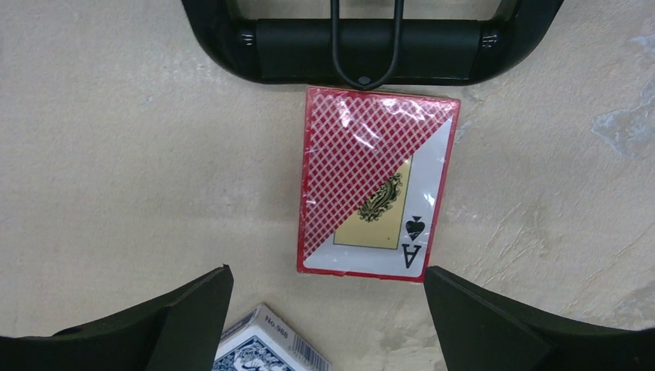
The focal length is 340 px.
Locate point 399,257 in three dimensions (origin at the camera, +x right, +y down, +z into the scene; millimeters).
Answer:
(33, 33, 164)

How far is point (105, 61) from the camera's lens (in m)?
0.156

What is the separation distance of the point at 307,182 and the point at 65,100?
0.127 metres

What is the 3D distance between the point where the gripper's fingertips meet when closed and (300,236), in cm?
2.5

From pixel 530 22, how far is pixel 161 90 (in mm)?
160

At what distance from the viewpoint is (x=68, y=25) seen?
15.1 cm

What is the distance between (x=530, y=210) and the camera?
176mm

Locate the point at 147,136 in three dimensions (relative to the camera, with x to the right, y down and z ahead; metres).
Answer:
(-0.094, -0.027, 0.168)

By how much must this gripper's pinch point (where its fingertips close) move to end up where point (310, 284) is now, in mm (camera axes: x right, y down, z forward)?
(-11, 20, 50)

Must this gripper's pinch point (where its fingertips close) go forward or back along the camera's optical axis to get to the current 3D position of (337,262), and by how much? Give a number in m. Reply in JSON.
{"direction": "forward", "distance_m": 0.020}

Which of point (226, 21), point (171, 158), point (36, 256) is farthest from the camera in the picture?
point (36, 256)

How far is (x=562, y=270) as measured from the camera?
18.8cm

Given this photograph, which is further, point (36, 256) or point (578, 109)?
point (36, 256)

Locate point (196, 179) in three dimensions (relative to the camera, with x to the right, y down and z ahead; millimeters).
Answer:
(-72, -5, 175)

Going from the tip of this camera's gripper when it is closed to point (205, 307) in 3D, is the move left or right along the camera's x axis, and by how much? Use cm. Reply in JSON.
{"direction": "left", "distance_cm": 4.1}

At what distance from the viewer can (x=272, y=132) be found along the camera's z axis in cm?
16.6

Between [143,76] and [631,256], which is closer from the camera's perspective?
[143,76]

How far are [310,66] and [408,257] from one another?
0.100 meters

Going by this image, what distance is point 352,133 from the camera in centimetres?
14.4

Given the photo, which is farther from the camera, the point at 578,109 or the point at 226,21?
the point at 578,109

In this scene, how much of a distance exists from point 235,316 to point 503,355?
0.543 ft

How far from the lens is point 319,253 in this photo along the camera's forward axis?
0.165 meters

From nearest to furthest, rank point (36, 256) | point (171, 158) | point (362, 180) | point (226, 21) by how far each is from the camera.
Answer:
point (226, 21) → point (362, 180) → point (171, 158) → point (36, 256)

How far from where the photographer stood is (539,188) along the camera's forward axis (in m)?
0.172

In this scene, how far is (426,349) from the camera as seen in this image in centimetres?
21.1

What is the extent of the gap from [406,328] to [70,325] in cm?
21.3

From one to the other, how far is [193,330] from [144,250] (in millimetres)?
110
